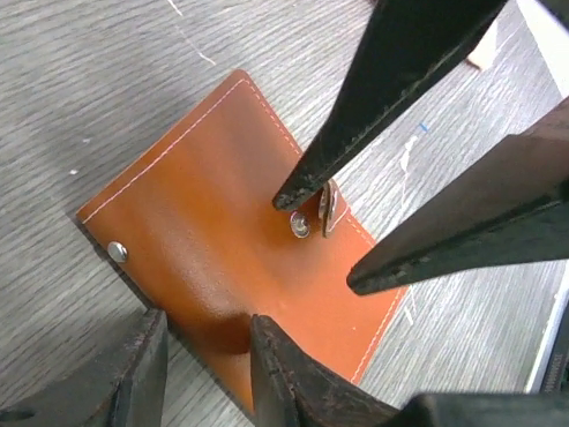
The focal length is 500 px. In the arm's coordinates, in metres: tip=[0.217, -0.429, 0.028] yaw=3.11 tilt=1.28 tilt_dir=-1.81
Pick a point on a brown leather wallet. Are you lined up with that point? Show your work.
Brown leather wallet: pixel (223, 267)
Spot straight below the gripper: (203, 325)
Gap right in the image ≈ 0.002 m
Gap up in the image ≈ 0.018 m
Image right, in the arm's axes = (cos(yaw), sin(yaw)) = (cos(3.11), sin(3.11)) = (-1.000, 0.032)
Image up, in the arm's axes = (-sin(yaw), cos(yaw)) = (-0.032, -1.000)
Move = gap right * image right + gap up * image up = 0.002 * (-1.000, 0.032) + 0.018 * (-0.032, -1.000) = (-0.003, -0.018) m
New position = tip + move = (0.217, -0.429) + (-0.003, -0.018) = (0.214, -0.447) m
Distance to move = sqrt((-0.003)^2 + (-0.018)^2) = 0.018 m
Lined up (within 0.02 m)? 0.018 < 0.02, so yes
